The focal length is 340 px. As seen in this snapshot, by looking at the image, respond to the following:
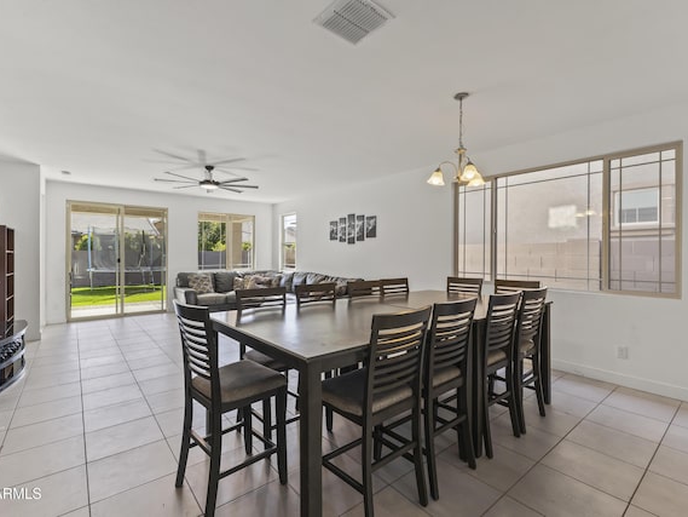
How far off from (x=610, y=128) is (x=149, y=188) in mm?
7189

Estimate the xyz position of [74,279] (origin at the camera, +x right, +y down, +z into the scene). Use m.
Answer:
(-4.95, 0.38, 6.21)

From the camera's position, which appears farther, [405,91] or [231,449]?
[405,91]

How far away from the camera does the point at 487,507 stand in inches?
68.5

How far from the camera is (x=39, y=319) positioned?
4866mm

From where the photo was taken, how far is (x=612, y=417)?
272 cm

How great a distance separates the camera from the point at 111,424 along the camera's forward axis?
257cm

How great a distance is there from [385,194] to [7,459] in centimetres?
511

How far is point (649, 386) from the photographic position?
10.4 ft

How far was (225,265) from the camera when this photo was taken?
8.16 m

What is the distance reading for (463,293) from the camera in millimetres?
3721

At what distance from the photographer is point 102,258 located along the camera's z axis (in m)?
6.50

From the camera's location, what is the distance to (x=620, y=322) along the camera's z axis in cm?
334

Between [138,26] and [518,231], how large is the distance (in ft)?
13.6

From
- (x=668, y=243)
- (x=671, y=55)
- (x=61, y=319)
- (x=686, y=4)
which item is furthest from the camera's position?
(x=61, y=319)

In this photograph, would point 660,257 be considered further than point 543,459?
Yes

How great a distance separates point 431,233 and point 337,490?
3.71 meters

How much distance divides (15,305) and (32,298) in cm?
20

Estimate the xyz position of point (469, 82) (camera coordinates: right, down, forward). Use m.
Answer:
(0.95, -1.33, 2.57)

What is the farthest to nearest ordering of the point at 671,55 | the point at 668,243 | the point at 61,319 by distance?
the point at 61,319 → the point at 668,243 → the point at 671,55

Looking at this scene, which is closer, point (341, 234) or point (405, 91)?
point (405, 91)

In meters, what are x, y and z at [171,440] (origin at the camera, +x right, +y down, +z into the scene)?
(-1.20, 1.26, 2.36)

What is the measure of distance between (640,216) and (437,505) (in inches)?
132
